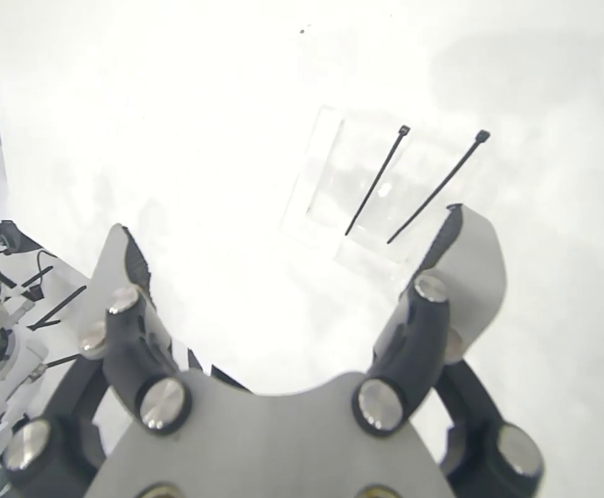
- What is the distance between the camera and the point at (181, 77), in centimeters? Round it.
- 24 centimeters
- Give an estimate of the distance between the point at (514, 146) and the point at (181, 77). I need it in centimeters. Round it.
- 27 centimeters
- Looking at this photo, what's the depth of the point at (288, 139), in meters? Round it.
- 0.22 meters
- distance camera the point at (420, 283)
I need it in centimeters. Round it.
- 8 centimeters
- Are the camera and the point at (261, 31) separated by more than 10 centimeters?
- yes
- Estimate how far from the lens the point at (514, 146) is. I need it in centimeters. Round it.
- 17 centimeters
